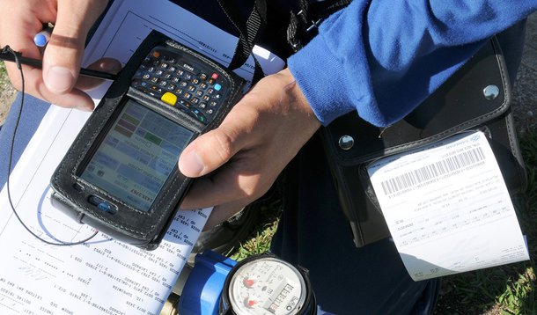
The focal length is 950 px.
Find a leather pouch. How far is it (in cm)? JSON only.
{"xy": [421, 129], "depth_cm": 78.4}
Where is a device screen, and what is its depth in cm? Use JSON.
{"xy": [136, 156], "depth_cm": 73.7}
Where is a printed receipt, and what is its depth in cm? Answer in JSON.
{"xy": [449, 208], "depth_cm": 78.6}
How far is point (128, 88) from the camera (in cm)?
74.5
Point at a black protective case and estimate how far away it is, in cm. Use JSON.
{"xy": [95, 131], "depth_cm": 72.7}
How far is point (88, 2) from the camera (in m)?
0.75
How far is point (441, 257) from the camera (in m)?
0.80
